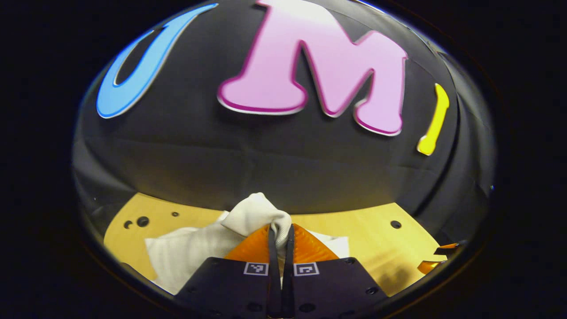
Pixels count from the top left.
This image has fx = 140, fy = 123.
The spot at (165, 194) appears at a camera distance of thirty-one centimetres.
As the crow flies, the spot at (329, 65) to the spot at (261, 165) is twenty-three centimetres.
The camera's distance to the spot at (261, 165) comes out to twenty-six centimetres.
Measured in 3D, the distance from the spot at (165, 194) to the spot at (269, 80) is forty-four centimetres.
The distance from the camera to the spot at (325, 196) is thirty-three centimetres.
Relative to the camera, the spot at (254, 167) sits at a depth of twenty-six centimetres.
